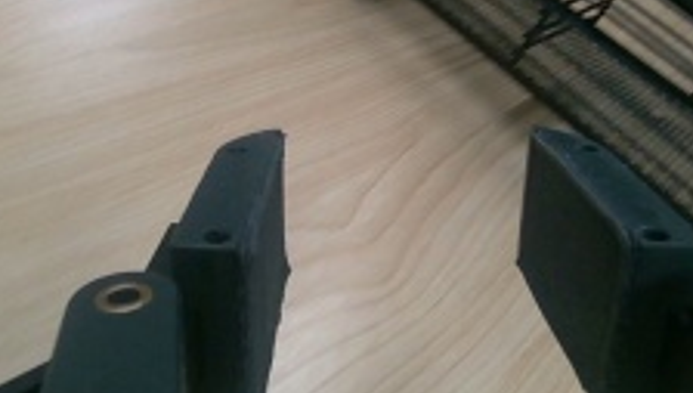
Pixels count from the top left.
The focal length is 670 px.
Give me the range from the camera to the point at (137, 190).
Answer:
22.0 cm
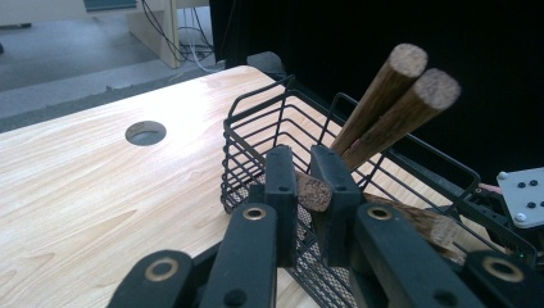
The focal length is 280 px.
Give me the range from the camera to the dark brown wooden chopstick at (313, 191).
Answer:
8.0 cm
